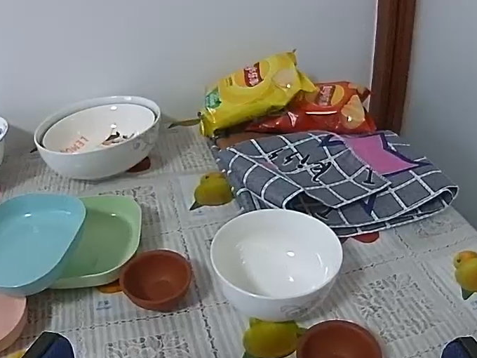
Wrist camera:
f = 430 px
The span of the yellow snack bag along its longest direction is 162mm.
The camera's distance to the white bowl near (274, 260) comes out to 444mm.
